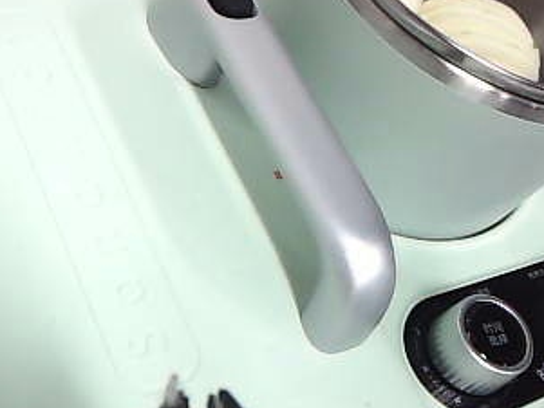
the spot at pixel (259, 102) distance from lens: 10.1 in
the spot at pixel (515, 62)/the spot at pixel (11, 255) farther from lens: The spot at pixel (515, 62)
Euclidean the spot at pixel (436, 87)–the spot at pixel (46, 147): 5.2 in
